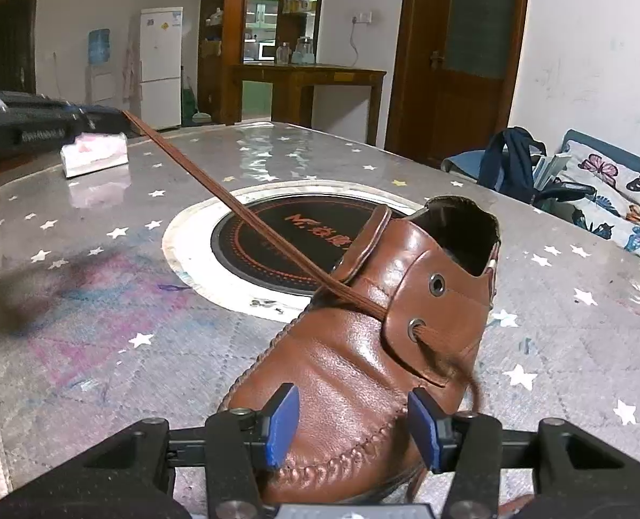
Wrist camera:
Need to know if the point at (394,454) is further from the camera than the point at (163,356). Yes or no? no
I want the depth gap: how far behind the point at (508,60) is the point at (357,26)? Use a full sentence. Behind the point at (508,60), at a greater camera distance, sits the point at (357,26), by 699 mm.
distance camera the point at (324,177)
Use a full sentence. From the lens, the point at (324,177) is about 588 mm away.
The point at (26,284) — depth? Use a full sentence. From the viewpoint of this photo, the point at (26,284) is 310 mm away.
